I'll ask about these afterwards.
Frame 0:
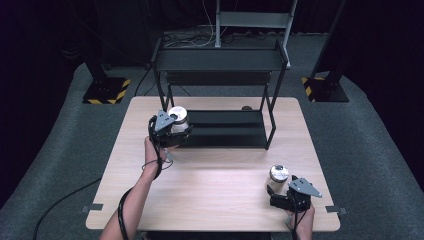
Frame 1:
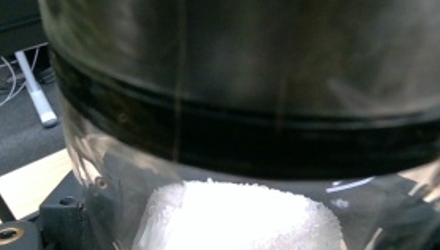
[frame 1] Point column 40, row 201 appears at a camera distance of 34 centimeters.
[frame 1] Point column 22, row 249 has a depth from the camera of 6 centimeters.
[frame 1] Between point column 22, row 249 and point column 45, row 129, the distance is 168 centimeters.
